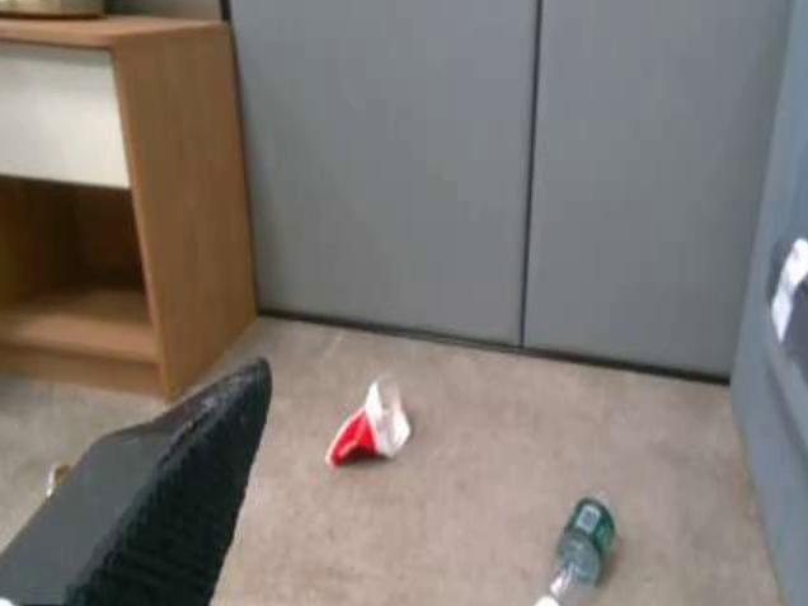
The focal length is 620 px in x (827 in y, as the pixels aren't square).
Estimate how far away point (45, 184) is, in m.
1.213
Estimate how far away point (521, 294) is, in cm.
120.0
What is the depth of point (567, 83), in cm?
105.2
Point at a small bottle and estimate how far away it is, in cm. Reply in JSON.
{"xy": [587, 536], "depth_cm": 75.0}
